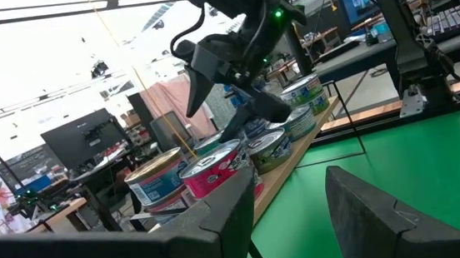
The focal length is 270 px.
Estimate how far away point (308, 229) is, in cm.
46.6
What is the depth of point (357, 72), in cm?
96.8
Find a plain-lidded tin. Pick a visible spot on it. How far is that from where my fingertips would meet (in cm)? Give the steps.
Where the fingertips would meet: pixel (291, 177), depth ≈ 11.0 cm
Plain-lidded tin: pixel (153, 181), depth ≈ 34.8 cm
Forward = object depth - fingertip depth = 34.8 - 11.0 = 23.8 cm
Right of the fingertips ≈ -15.6 cm
Down from the fingertips ≈ 4.7 cm
Straight-line distance = √(forward² + right² + down²) = √(23.8² + (-15.6)² + 4.7²) = 28.8 cm
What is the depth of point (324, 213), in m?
0.483
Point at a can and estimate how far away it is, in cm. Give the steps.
Pixel: (298, 94)
Opposite edges: (296, 82), (308, 100)
Span in the image = √((308 - 296)² + (100 - 82)²) = 22 px
Real span ≈ 4.2 cm
Depth = focal length × real span / span in the image = 270 × 4.2 / 22 = 51.5 cm
